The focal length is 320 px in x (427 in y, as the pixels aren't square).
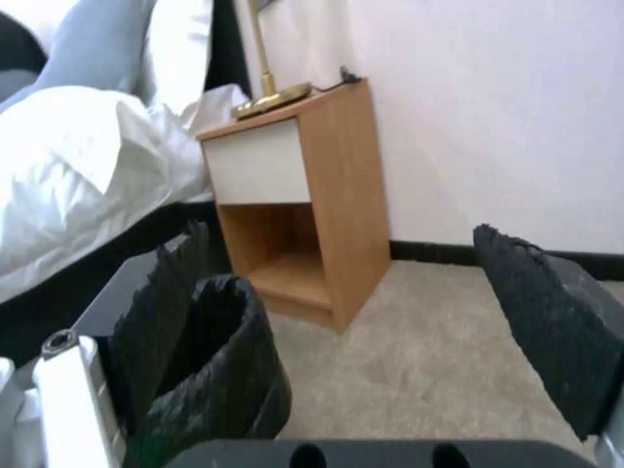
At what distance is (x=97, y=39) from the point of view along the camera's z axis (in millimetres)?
926

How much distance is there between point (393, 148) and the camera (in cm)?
93.8

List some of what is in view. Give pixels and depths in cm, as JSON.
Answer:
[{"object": "bin", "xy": [221, 364], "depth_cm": 39.3}]

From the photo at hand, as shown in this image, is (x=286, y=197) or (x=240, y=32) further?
(x=240, y=32)

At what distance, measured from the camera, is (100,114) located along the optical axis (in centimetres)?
69.2

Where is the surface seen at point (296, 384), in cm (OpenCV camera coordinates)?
(-3.7, 26.2, 74.0)

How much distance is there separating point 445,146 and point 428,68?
15.9 centimetres

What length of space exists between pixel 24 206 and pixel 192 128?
0.467 metres

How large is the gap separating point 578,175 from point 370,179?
479 millimetres

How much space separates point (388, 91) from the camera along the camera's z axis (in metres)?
0.892

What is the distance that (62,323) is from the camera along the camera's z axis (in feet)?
2.489

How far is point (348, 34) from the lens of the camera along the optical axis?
2.972ft

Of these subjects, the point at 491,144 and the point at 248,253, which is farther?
the point at 248,253

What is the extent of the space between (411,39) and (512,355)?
0.602 metres

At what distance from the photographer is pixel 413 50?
0.816m

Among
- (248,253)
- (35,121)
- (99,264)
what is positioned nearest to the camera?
(35,121)

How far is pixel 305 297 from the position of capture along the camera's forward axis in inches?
34.79

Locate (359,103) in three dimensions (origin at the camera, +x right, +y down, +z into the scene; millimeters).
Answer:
(130, -273, 879)
